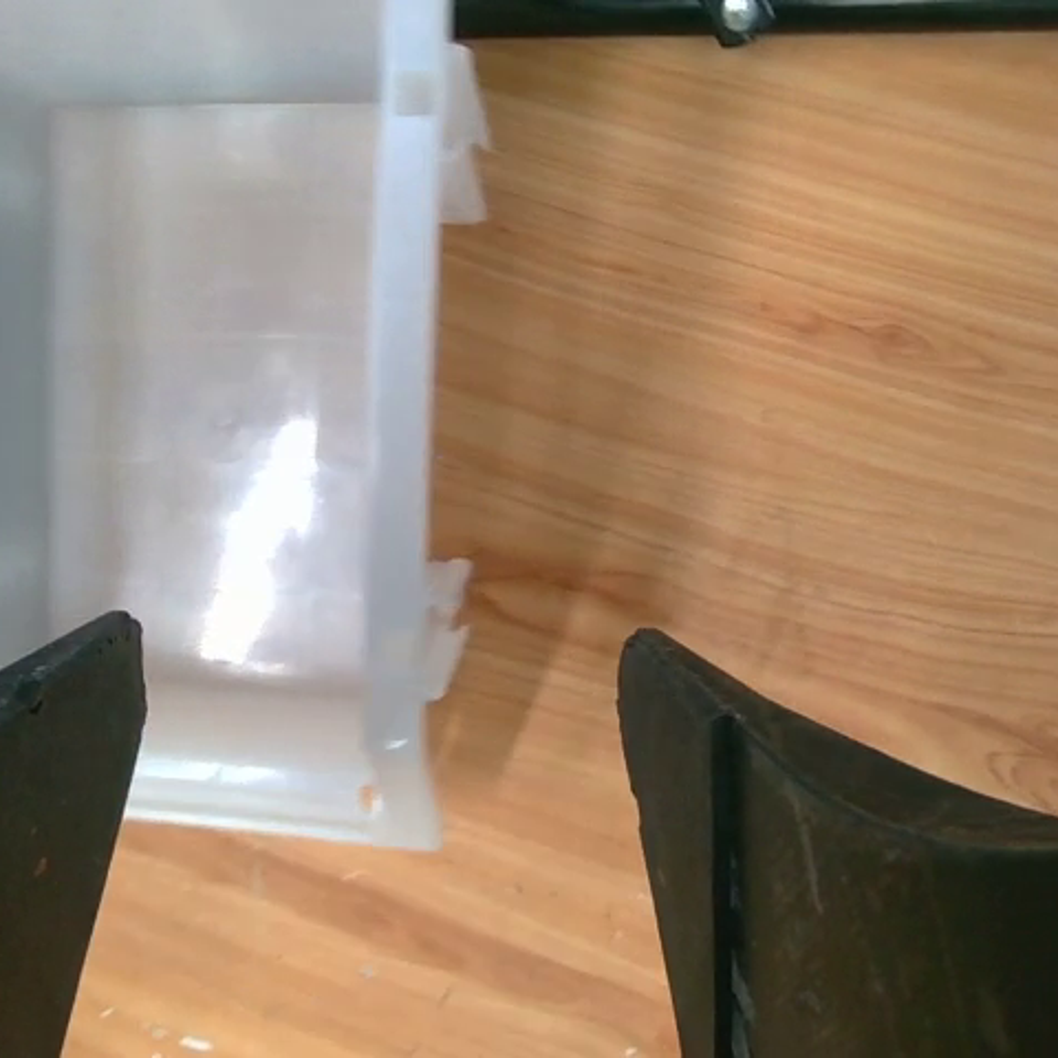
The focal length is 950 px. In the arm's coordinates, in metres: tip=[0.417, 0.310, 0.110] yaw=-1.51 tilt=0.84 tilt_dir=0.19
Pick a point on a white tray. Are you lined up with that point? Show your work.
White tray: pixel (219, 441)
Spot straight below the gripper: (386, 631)
Gap right in the image ≈ -0.056 m
Gap up in the image ≈ 0.034 m
Image right, in the arm's axes = (cos(yaw), sin(yaw)) = (cos(-1.51), sin(-1.51)) = (0.061, -0.998)
Image up, in the arm's axes = (-sin(yaw), cos(yaw)) = (0.998, 0.061)
Move = gap right × image right + gap up × image up = -0.056 × (0.061, -0.998) + 0.034 × (0.998, 0.061) = (0.031, 0.058) m
New position = tip + move = (0.417, 0.310) + (0.031, 0.058) = (0.448, 0.368) m
Distance to move = √(0.031² + 0.058²) = 0.066 m
Lined up (within 0.02 m)? 0.066 ≥ 0.02, so no
